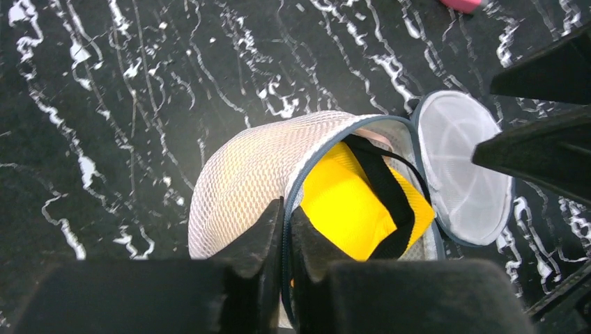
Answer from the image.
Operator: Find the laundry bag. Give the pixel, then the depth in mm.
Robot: (244, 174), 177 millimeters
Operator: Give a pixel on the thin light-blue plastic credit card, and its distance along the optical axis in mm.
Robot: There isn't a thin light-blue plastic credit card in this view.
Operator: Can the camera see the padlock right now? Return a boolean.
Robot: False
